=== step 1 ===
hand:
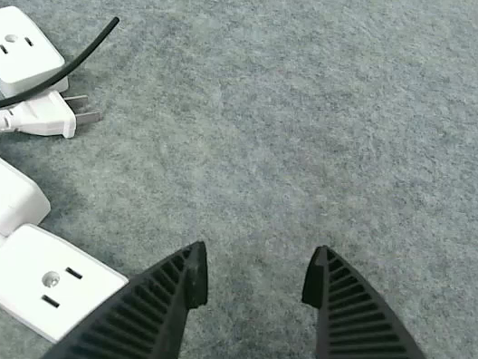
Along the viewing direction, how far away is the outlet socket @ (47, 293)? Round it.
15 centimetres
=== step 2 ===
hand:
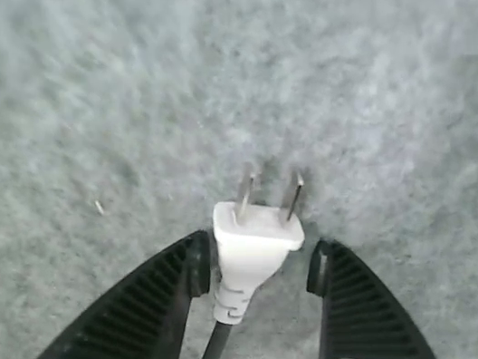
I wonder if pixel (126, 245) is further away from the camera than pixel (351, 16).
yes
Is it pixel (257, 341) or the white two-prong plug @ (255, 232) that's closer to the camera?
the white two-prong plug @ (255, 232)
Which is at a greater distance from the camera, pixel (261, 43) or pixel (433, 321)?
pixel (433, 321)
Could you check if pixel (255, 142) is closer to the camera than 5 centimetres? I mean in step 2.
no
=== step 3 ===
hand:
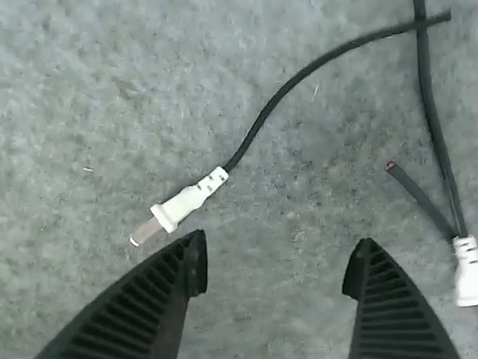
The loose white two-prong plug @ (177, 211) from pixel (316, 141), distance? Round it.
7 centimetres
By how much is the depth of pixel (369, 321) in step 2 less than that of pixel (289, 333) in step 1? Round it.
9 centimetres
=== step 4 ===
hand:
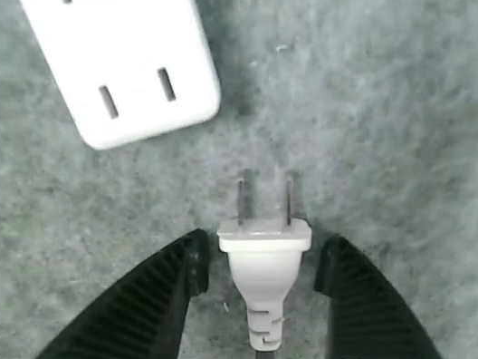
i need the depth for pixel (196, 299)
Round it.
12 centimetres
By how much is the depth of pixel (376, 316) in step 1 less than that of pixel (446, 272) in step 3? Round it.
12 centimetres
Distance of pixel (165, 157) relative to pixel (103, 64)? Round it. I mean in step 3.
5 centimetres
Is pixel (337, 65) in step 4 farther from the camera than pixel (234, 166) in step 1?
no
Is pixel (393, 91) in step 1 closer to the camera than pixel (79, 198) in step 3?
no
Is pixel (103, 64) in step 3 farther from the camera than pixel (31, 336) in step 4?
yes
